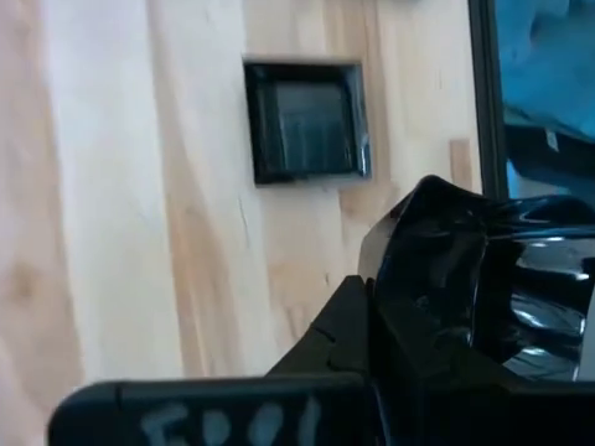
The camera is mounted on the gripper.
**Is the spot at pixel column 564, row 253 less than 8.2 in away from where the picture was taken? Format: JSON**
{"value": true}

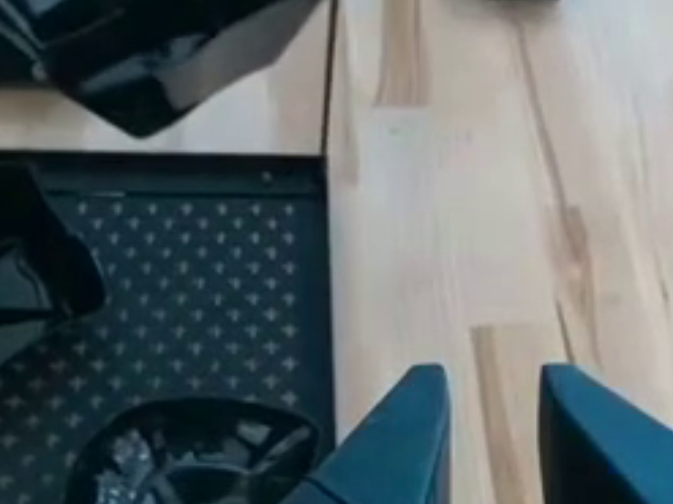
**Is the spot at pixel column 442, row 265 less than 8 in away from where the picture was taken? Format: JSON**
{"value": false}

